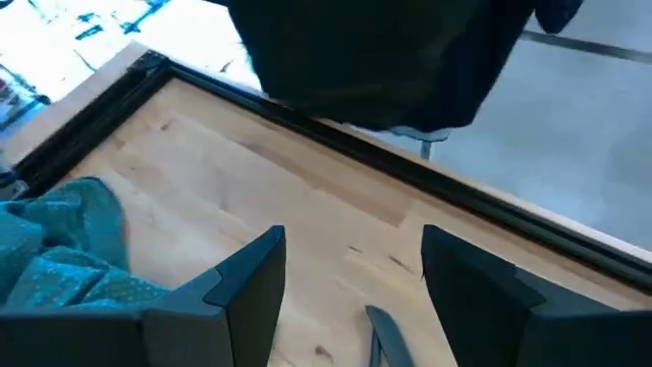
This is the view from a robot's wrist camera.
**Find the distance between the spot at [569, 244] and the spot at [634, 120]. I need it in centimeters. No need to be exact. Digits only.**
144

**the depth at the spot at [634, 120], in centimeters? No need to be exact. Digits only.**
131

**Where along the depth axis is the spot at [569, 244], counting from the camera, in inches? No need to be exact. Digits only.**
13

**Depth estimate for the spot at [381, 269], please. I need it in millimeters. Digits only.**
351

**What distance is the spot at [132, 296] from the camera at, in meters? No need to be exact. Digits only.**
0.35

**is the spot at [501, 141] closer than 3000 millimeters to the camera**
yes

